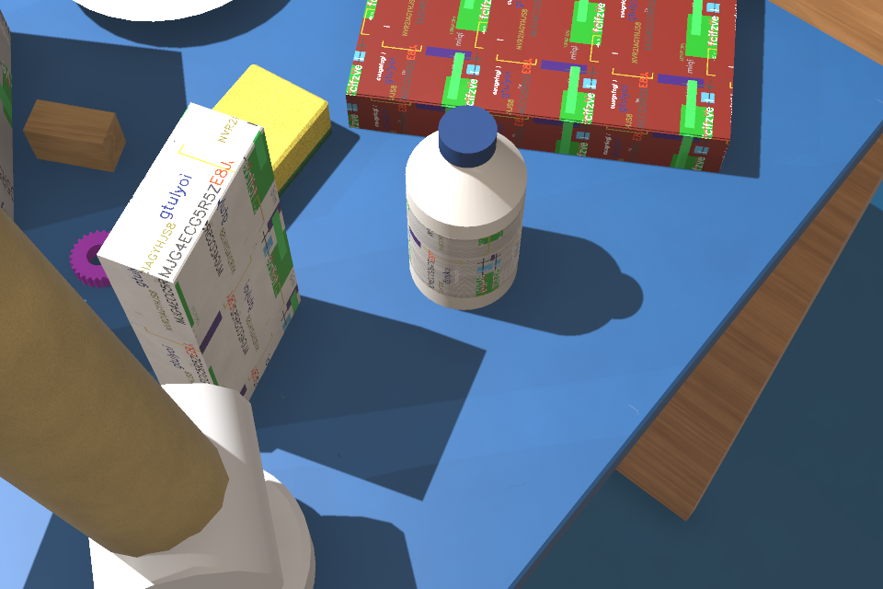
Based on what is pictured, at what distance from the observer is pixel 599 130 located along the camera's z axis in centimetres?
75.1

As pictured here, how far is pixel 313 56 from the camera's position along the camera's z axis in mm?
816

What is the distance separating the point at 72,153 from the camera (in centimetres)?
76.2

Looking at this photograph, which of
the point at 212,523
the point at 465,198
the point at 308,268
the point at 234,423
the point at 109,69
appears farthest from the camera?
the point at 109,69

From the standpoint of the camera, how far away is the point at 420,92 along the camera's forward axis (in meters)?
0.758

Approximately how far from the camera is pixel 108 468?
43.1 centimetres

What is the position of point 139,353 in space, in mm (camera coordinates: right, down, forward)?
(-175, 34, 712)

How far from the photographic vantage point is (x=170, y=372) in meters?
0.641

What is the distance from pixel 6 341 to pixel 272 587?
23.3cm

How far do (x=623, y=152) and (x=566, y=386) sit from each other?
161mm

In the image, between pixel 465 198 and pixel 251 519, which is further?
pixel 465 198

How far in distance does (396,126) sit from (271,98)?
0.081m

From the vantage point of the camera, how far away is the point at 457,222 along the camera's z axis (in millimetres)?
642

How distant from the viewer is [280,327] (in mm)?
706

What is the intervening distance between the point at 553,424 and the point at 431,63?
24.1cm

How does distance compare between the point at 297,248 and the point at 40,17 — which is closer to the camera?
the point at 297,248

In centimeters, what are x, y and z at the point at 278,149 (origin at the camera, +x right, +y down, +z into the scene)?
(-9.9, -8.7, 74.0)
